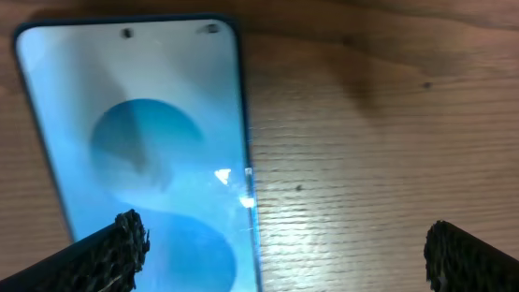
Prompt: Horizontal and vertical move so the jaws point at the phone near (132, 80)? Give it in centimetres.
Response: 5.4 cm to the left, 4.1 cm up

Prompt: With 2.3 cm more along my pointing direction, would I still be short of the phone?
Response: yes

